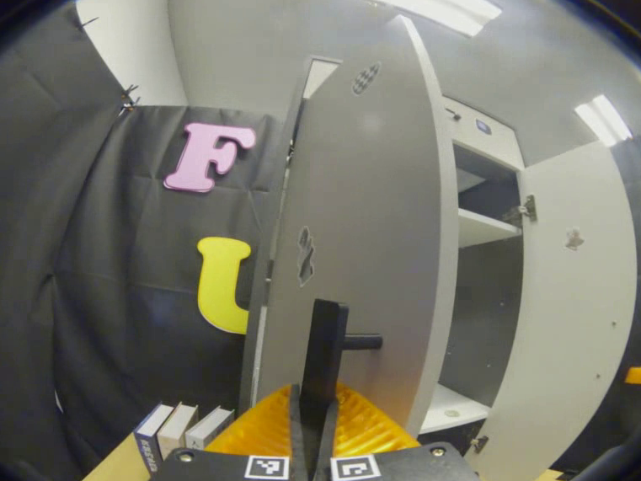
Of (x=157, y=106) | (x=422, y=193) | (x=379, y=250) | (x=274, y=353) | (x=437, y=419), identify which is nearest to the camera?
(x=422, y=193)

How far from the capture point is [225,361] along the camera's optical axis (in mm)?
657

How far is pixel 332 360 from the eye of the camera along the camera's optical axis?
111 mm

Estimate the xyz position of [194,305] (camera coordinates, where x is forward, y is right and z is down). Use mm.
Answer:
(692, -361, 209)

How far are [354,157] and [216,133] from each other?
890 millimetres

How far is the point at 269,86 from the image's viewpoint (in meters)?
1.953

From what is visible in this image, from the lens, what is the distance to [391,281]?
14.3 cm

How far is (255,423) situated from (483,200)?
72.9 cm

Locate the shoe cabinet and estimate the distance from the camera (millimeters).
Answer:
[486,227], 476 millimeters

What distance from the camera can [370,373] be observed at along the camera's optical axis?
135mm

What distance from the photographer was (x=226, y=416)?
41.7 cm

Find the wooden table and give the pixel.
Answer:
[112, 480]

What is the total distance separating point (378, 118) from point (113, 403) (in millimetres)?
1007

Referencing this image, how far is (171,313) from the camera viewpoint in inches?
26.03

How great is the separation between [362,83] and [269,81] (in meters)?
2.206

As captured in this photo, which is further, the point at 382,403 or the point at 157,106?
the point at 157,106

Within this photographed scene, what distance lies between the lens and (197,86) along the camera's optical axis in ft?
6.354

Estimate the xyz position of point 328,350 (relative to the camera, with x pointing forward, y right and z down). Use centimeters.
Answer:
(11.4, 0.4, 5.8)

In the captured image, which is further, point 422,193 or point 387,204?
point 387,204
